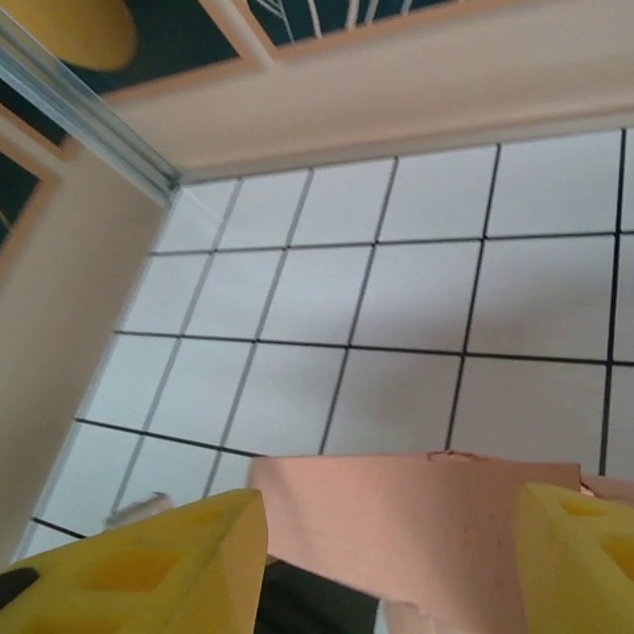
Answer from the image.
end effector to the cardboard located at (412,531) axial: 4 centimetres
